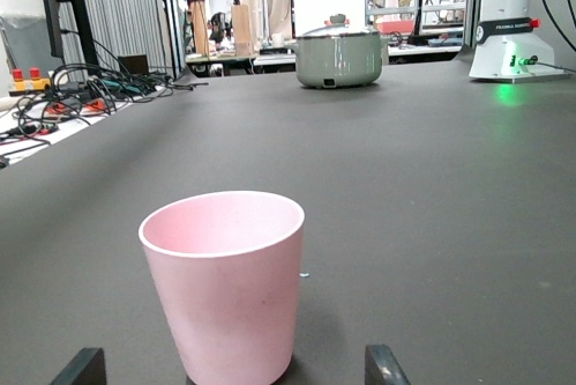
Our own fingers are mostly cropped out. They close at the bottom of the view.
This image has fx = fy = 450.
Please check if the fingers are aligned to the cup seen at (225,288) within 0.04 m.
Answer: Yep
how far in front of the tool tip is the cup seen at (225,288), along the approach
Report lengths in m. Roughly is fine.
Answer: 0.02 m
